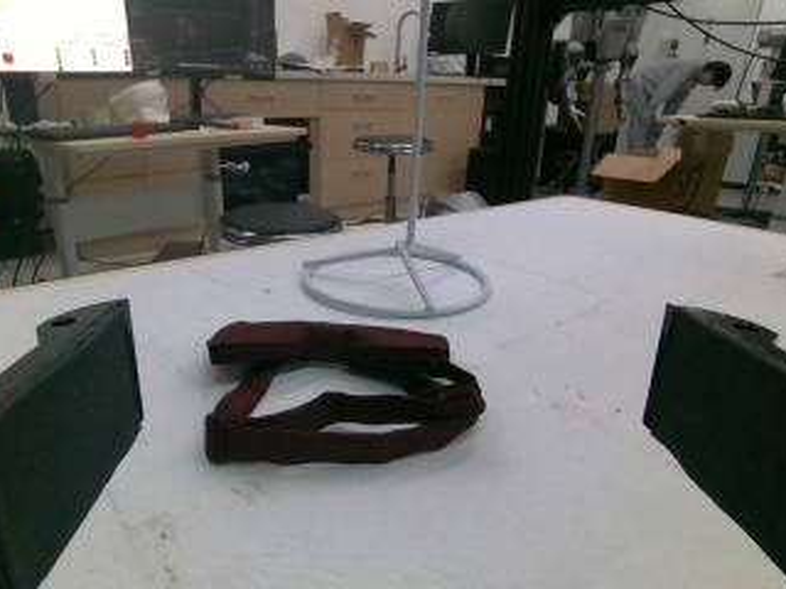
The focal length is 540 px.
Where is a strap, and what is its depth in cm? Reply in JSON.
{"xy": [283, 438], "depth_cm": 19.9}
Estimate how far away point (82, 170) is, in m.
2.379
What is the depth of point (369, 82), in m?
2.872
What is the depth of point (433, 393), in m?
0.232
